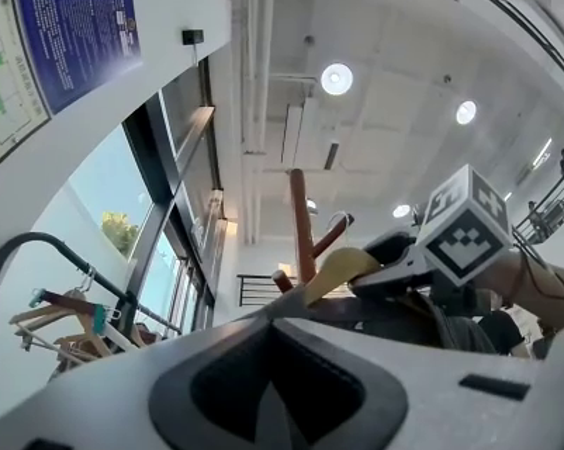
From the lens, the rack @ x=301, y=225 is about 38 cm away.
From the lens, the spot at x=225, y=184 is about 406 cm away.
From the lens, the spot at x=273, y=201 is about 533 cm away.
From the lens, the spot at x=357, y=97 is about 357 cm away.
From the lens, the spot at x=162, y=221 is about 143 cm away.
